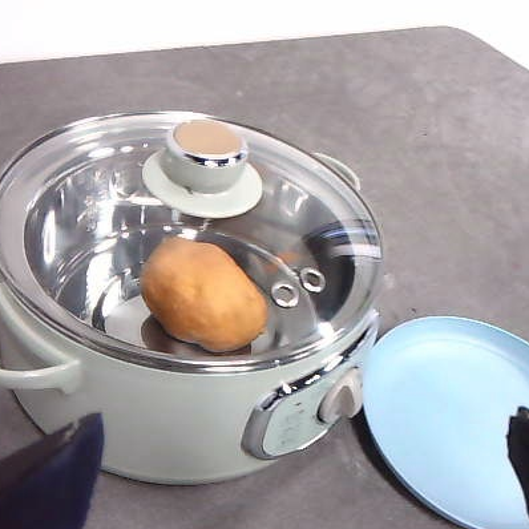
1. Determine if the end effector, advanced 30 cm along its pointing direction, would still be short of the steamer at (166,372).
No
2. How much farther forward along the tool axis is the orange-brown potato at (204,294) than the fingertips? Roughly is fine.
24 cm
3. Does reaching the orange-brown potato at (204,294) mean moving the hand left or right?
Left
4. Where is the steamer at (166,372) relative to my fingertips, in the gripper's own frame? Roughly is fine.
7 cm to the left, then 6 cm down, then 16 cm forward
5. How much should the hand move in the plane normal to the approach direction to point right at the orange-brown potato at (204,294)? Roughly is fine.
7 cm to the left, then 5 cm down
